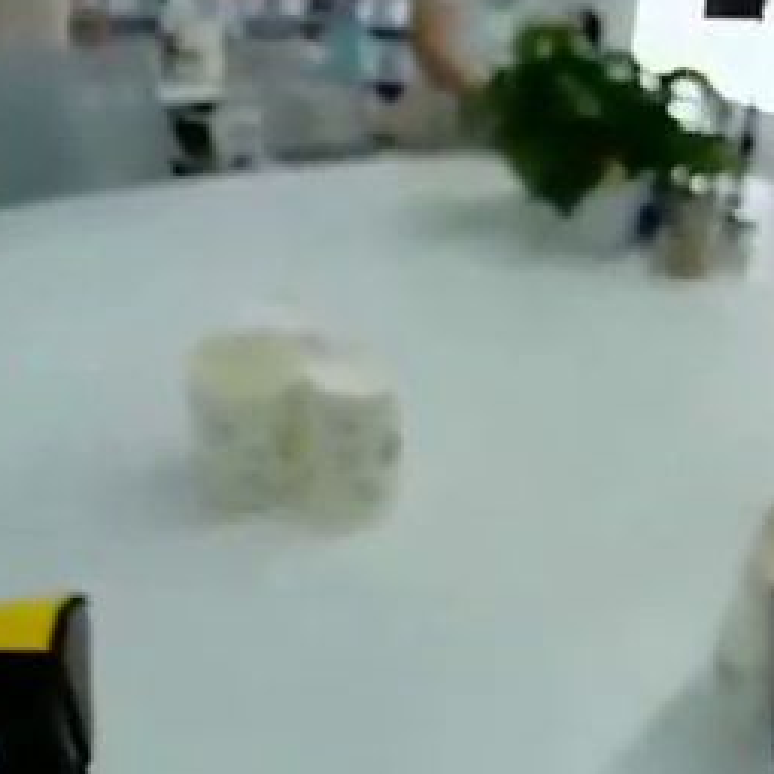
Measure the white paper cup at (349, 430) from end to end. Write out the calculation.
True size ≈ 9.5 cm
Opposite edges: (349, 356), (349, 523)
Size in pixels = 523 - 356 = 167 px
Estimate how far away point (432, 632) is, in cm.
28.8
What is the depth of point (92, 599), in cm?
27.7
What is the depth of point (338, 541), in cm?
34.2
